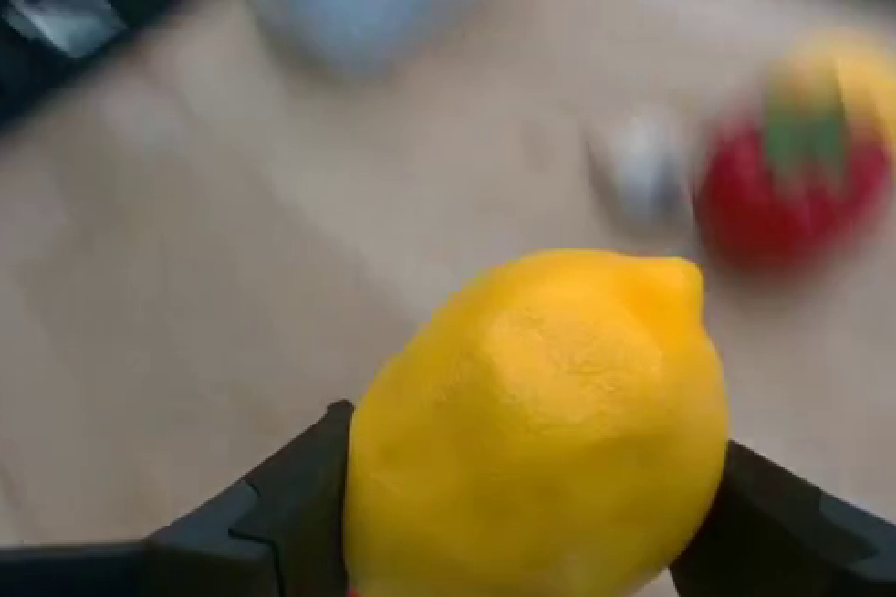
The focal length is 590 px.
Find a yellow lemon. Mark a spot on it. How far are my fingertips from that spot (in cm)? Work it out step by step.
Where the fingertips would meet: at (522, 433), depth ≈ 10.9 cm
Yellow lemon: at (537, 450), depth ≈ 6.9 cm
Ahead = object depth − fingertip depth = 6.9 − 10.9 = -4.0 cm
Right of the fingertips ≈ -0.2 cm
Down from the fingertips ≈ -0.5 cm
Distance = √(ahead² + right² + down²) = √((-4.0)² + (-0.2)² + (-0.5)²) = 4.0 cm
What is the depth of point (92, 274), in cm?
34.2
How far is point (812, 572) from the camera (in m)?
0.063
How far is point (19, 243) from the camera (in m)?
0.369
